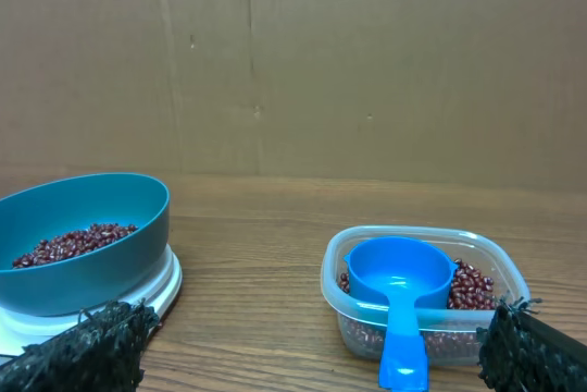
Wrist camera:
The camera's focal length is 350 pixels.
**Question:** The blue scoop at (401, 270), left or right of the fingertips, and how much (millimeters)? Reply in plain English.
**Answer:** Just about 77 mm to the right.

**Question:** Do you know how far the fingertips are from the bowl at (70, 284) (millimeters)? Reply in plain English.
**Answer:** roughly 252 mm

**Question:** The blue scoop at (401, 270) — how far ahead of the fingertips along the approach axis (millimeters)? Reply in plain English.
**Answer:** Approx. 205 mm.

